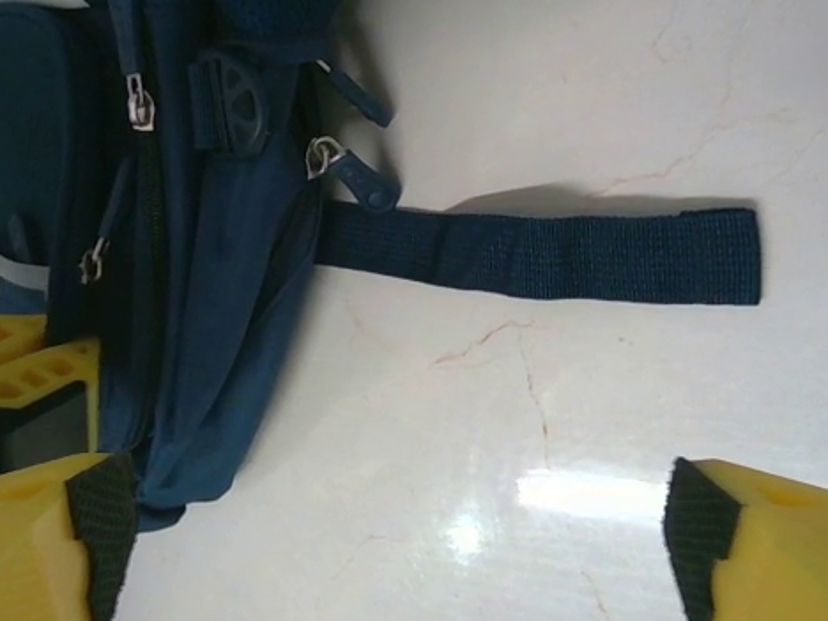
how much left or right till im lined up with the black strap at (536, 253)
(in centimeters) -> 4.1 centimeters right
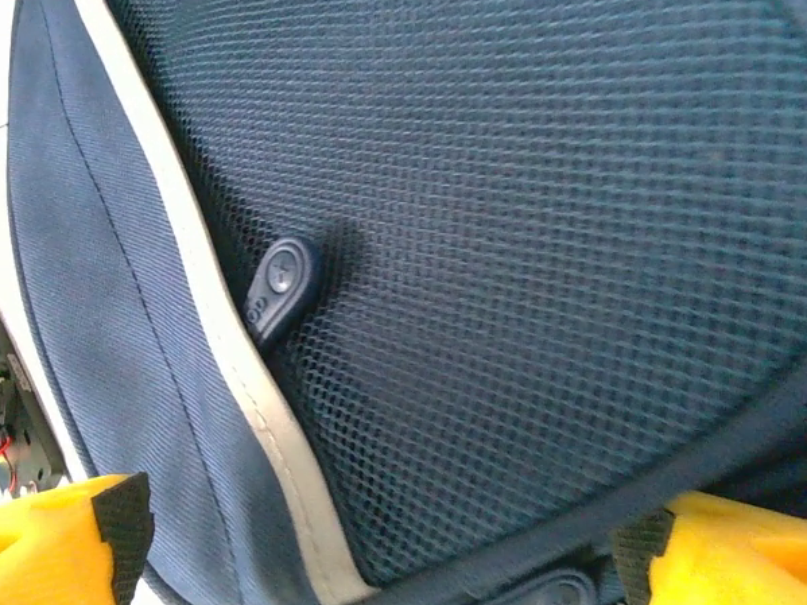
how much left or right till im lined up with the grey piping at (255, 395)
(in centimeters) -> 2.4 centimeters left
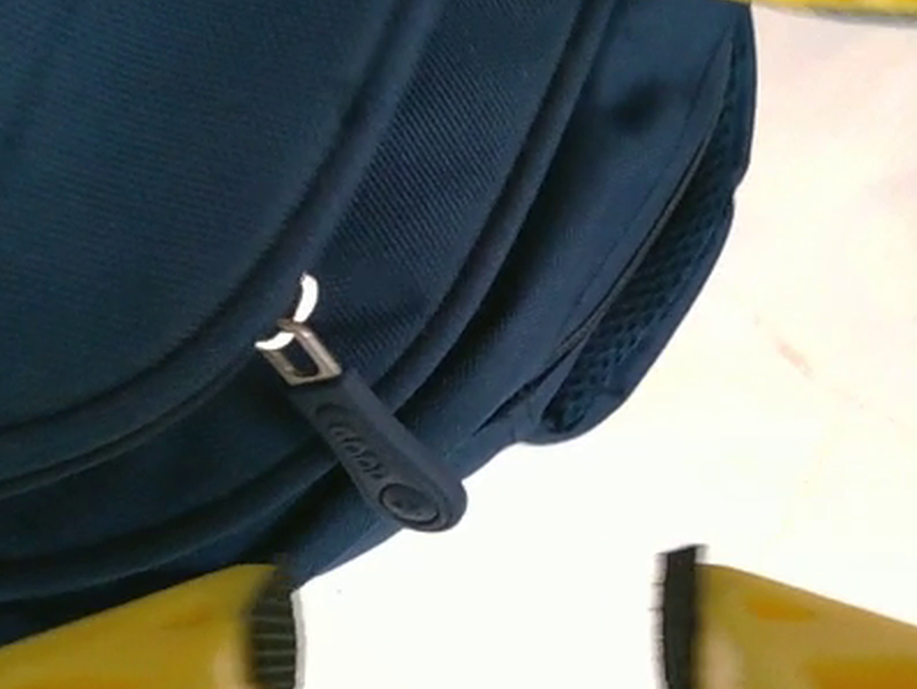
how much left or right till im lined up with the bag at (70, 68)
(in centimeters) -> 4.2 centimeters left
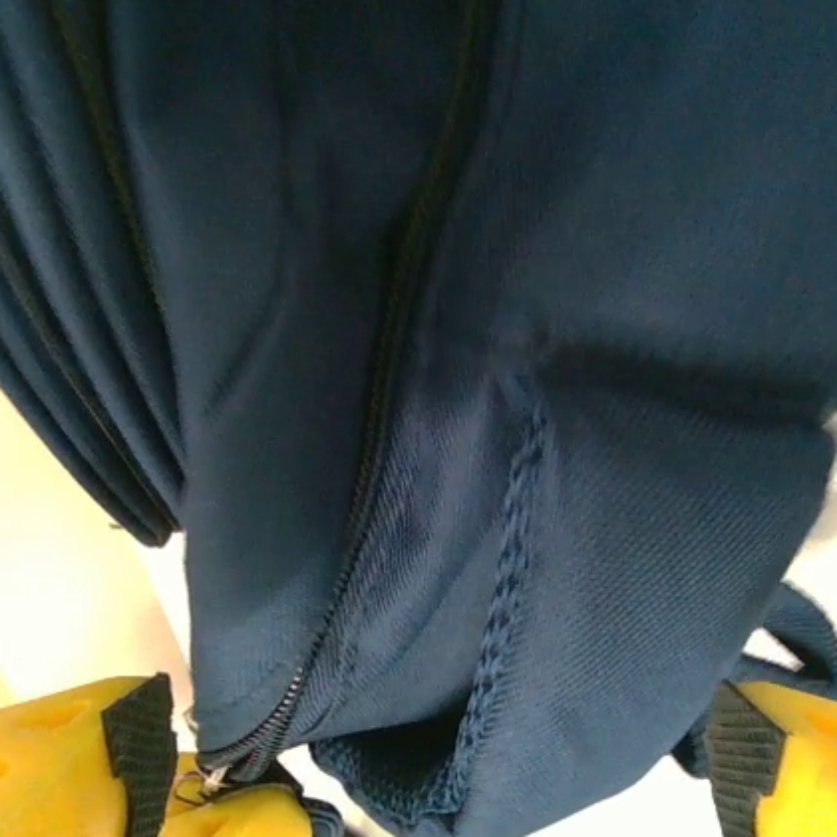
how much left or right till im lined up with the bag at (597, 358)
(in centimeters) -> 2.1 centimeters right
